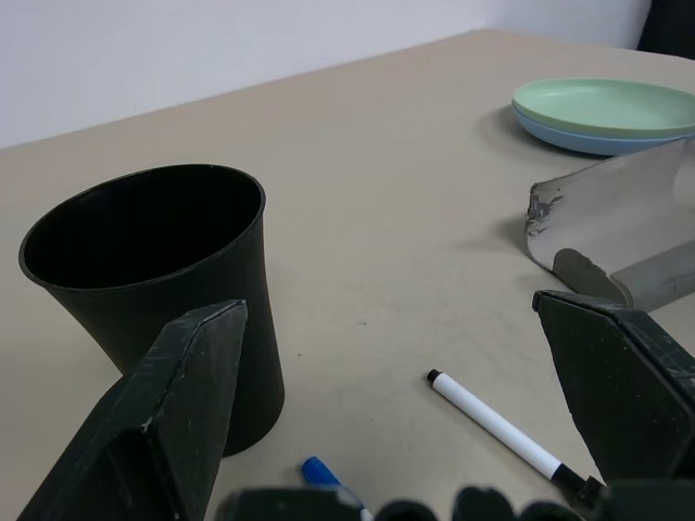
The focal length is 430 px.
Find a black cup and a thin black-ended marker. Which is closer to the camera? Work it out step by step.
Black cup: pixel (155, 244), depth ≈ 18.7 cm
Thin black-ended marker: pixel (582, 491), depth ≈ 16.6 cm
Depths: 16.6 < 18.7
Closer to the camera: thin black-ended marker
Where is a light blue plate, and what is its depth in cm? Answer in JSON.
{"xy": [584, 143], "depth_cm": 37.7}
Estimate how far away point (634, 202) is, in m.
0.296
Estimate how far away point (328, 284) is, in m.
0.279
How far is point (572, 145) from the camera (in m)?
0.385
